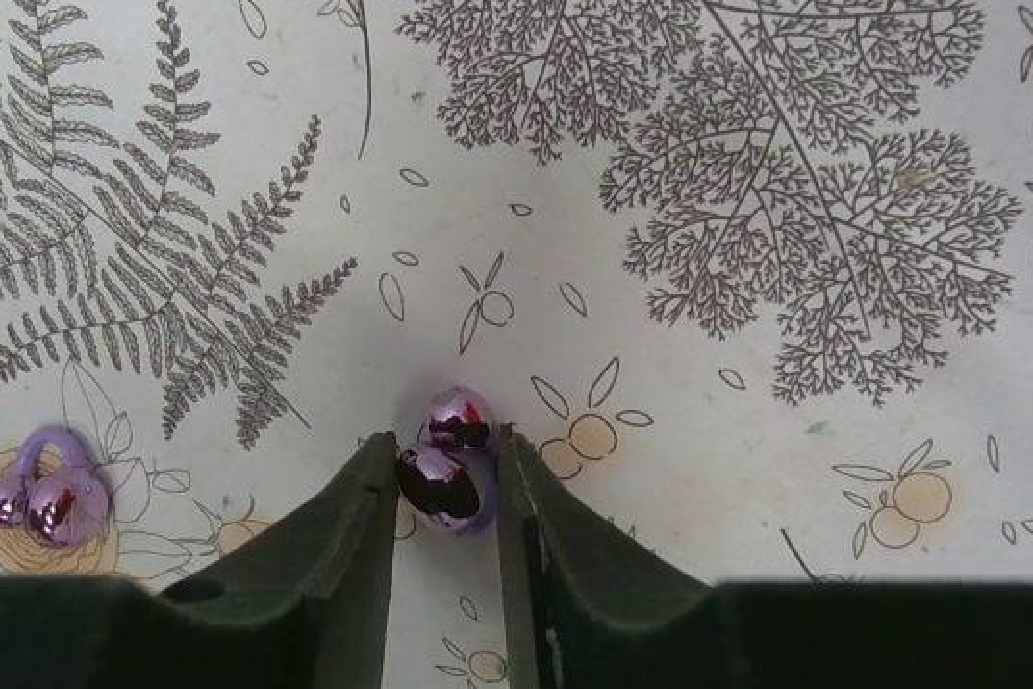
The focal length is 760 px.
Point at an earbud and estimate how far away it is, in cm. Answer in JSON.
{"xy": [62, 509], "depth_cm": 16.3}
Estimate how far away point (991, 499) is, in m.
0.136
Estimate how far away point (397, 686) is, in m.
0.172
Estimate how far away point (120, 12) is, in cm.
14.9
